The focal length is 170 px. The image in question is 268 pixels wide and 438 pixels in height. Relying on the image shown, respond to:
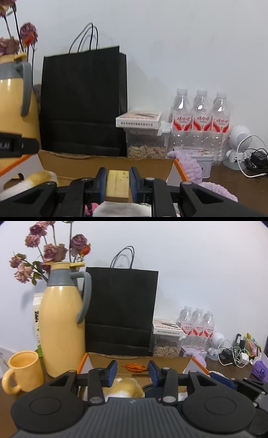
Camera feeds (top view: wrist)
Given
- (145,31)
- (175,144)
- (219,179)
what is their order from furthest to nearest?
1. (145,31)
2. (175,144)
3. (219,179)

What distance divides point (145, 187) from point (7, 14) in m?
0.50

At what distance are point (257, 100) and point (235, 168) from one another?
250 mm

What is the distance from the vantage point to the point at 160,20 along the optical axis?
50.0cm

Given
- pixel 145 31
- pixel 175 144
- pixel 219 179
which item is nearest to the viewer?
pixel 219 179

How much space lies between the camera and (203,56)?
493mm

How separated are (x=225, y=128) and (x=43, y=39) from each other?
70.6cm

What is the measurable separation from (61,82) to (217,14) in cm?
56.0

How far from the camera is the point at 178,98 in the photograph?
19.40 inches

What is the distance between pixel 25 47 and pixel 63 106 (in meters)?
0.20

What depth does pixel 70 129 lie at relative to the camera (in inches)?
17.82

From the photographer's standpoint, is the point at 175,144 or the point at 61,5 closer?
the point at 175,144

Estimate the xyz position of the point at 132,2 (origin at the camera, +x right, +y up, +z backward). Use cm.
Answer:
(0.4, 37.0, -50.5)

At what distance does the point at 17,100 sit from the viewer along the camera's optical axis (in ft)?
1.06

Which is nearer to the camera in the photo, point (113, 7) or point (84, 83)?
point (84, 83)

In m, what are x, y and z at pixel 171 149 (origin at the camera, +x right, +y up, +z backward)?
(0.104, -0.111, -0.453)

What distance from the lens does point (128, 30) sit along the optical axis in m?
0.52

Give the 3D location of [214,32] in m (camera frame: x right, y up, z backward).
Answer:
(0.272, 0.262, -0.479)

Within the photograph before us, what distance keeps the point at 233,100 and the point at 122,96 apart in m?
0.36

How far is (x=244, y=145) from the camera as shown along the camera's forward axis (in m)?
0.43

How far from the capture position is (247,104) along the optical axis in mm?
484

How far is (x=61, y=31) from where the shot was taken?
0.55 m
